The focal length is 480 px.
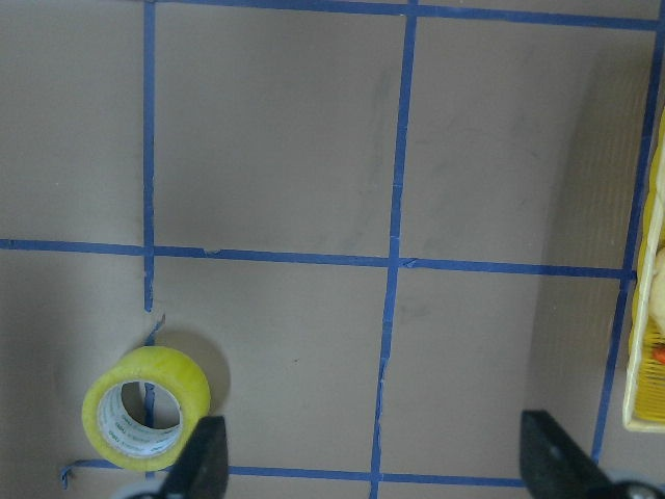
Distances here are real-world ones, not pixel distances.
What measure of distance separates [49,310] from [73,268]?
52 millimetres

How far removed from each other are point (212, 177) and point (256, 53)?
0.402ft

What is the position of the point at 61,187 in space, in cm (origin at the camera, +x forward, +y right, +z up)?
(46.9, -26.5, 6.2)

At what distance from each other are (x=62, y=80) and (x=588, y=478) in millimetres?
511

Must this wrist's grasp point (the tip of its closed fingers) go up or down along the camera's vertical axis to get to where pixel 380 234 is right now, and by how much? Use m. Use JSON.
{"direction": "up", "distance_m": 0.074}

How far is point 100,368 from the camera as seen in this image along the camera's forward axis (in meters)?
0.50

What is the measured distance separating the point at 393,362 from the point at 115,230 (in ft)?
1.01

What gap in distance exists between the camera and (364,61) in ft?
1.48

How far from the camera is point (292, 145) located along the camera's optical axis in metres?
0.46

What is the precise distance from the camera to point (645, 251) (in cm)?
41.3

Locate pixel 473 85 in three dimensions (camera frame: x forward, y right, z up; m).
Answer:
(0.453, 0.131, 0.156)

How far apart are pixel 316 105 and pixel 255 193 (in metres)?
0.10

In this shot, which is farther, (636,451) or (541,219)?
(636,451)

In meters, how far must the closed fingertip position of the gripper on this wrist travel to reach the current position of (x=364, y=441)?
0.38

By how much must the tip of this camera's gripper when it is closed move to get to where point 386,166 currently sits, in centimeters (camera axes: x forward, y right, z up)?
(30.5, 3.8, 13.9)

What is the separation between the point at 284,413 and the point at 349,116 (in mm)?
309

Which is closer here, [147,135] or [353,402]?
[147,135]

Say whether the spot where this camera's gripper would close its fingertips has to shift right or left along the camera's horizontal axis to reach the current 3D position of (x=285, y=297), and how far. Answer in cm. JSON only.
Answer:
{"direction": "left", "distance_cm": 6.1}

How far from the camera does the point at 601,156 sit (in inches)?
18.25

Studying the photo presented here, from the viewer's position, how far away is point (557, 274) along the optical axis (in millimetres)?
482

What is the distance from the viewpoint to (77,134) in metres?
0.46

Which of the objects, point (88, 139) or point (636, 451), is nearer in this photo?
point (88, 139)

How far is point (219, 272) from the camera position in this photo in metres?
0.48

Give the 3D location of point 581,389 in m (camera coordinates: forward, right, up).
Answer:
(0.502, 0.258, -0.144)

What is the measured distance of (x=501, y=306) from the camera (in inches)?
19.19
